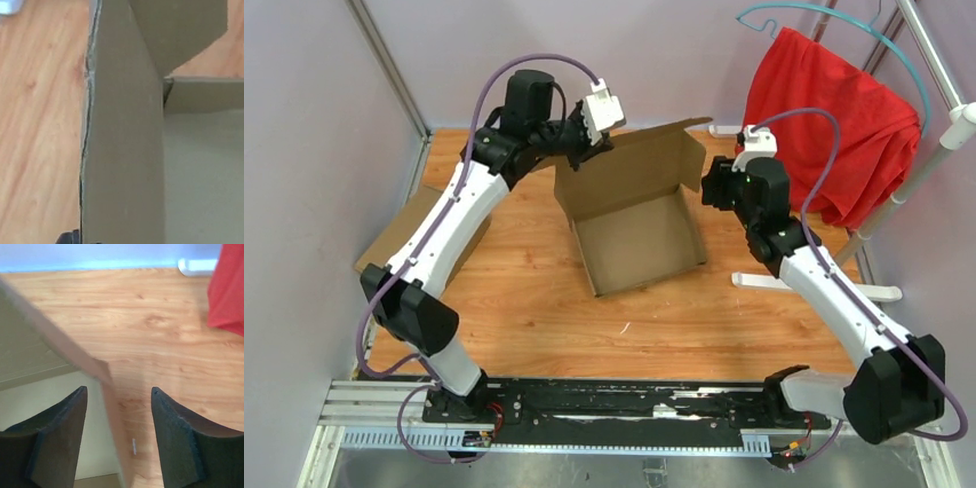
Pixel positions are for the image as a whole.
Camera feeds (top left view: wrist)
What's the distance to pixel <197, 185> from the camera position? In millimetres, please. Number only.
406

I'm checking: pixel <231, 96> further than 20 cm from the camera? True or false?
True

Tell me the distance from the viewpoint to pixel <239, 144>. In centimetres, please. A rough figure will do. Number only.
42

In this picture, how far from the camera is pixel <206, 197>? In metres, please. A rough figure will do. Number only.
0.40

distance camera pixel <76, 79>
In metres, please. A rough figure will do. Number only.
0.57

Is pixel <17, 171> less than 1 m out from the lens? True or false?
True

